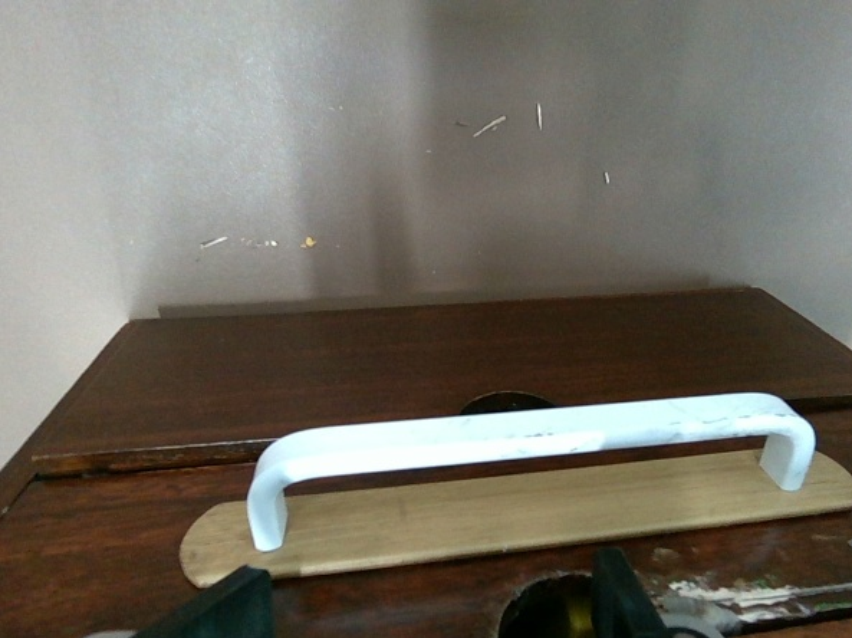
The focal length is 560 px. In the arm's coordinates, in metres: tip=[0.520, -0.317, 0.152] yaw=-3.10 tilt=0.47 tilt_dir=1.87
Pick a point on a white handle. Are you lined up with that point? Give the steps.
White handle: pixel (525, 438)
Going straight down, the gripper lands at: (404, 317)
Offset right in the image ≈ 0.029 m
Offset up in the image ≈ 0.040 m, after correcting for the viewing angle (in raw pixels, the point is below the landing spot)
Image right, in the arm's axes = (cos(yaw), sin(yaw)) = (cos(-3.10), sin(-3.10)) = (-0.999, -0.042)
Image up, in the arm's axes = (-sin(yaw), cos(yaw)) = (0.042, -0.999)
Move = offset right × image right + offset up × image up = 0.029 × (-0.999, -0.042) + 0.040 × (0.042, -0.999) = (-0.027, -0.041) m
Target = tip + move = (0.520, -0.317) + (-0.027, -0.041) = (0.493, -0.358) m
Distance to move = √((-0.027)² + (-0.041)²) = 0.049 m
Lined up (within 0.02 m)? 0.049 ≥ 0.02, so no
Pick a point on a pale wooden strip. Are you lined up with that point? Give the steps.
Pale wooden strip: pixel (517, 509)
Going straight down, the gripper lands at: (404, 317)
Offset right in the image ≈ 0.028 m
Offset up in the image ≈ 0.012 m, after correcting for the viewing angle (in raw pixels, the point is below the landing spot)
Image right, in the arm's axes = (cos(yaw), sin(yaw)) = (cos(-3.10), sin(-3.10)) = (-0.999, -0.042)
Image up, in the arm's axes = (-sin(yaw), cos(yaw)) = (0.042, -0.999)
Move = offset right × image right + offset up × image up = 0.028 × (-0.999, -0.042) + 0.012 × (0.042, -0.999) = (-0.027, -0.013) m
Target = tip + move = (0.520, -0.317) + (-0.027, -0.013) = (0.493, -0.330) m
Distance to move = √((-0.027)² + (-0.013)²) = 0.030 m
Lined up (within 0.02 m)? 0.030 ≥ 0.02, so no
